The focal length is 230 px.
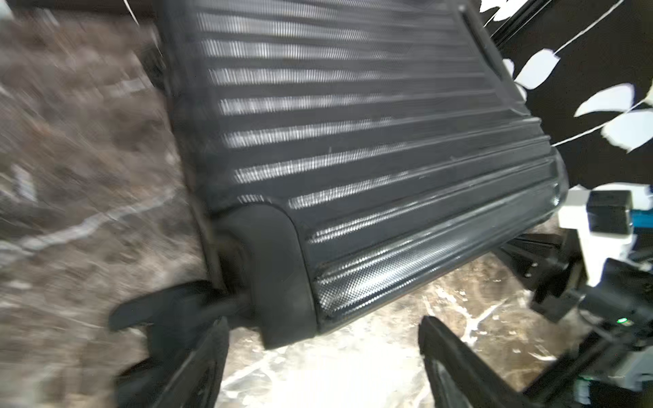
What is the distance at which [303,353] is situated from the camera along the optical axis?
0.299 metres

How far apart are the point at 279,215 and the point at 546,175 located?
9.95 inches

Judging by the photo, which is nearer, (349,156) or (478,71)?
(349,156)

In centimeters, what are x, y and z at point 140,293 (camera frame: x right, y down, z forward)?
(-21.3, 10.4, 26.7)

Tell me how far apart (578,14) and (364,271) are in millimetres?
834

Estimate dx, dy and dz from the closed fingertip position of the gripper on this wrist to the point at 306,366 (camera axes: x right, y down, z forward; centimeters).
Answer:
(-2.0, 15.3, 20.1)

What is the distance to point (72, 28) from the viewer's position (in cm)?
33.7

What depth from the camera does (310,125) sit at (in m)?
0.151

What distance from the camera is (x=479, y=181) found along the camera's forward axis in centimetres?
18.2

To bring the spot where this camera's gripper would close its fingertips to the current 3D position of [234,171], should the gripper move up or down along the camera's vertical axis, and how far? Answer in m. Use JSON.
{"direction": "up", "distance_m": 0.065}

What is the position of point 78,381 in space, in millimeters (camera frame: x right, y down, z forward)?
(-246, 173, 230)

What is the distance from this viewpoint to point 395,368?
1.082ft

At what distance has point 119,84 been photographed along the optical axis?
33.3 cm

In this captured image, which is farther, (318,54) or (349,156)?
(318,54)

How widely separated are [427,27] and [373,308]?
263 mm

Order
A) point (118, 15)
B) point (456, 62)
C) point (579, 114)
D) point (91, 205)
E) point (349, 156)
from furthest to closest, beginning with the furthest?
point (579, 114), point (118, 15), point (91, 205), point (456, 62), point (349, 156)

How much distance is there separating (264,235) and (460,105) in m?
0.206

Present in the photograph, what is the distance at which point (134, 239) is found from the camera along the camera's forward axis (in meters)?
0.282

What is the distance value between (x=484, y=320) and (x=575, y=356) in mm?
211

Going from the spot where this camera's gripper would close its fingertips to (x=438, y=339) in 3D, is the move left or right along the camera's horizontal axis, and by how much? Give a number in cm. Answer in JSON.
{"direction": "right", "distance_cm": 4.1}

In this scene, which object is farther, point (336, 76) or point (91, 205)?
point (91, 205)

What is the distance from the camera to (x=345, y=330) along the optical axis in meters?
0.324

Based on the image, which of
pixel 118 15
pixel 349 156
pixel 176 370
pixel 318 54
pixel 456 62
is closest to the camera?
pixel 176 370

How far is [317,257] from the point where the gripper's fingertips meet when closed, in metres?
0.037

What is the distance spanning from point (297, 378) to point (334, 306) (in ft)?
0.763

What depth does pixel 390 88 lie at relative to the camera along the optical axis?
7.40 inches

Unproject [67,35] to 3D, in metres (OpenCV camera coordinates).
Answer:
(-0.370, -0.223, 0.331)
